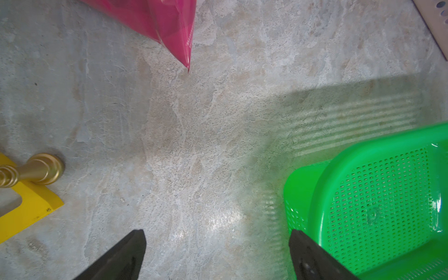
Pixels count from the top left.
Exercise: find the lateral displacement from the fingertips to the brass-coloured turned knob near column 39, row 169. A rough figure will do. left by 17 cm
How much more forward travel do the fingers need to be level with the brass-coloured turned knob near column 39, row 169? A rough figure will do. roughly 6 cm
